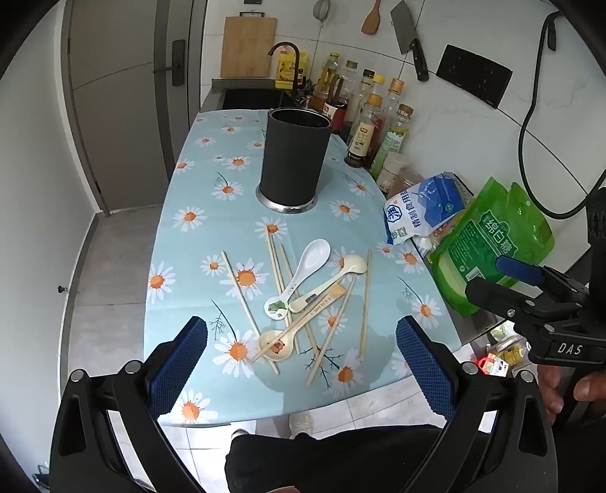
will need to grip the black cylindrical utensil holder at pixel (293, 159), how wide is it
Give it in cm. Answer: 9.8
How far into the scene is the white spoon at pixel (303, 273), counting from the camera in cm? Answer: 34.0
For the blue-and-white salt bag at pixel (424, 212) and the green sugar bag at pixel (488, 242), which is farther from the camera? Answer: blue-and-white salt bag
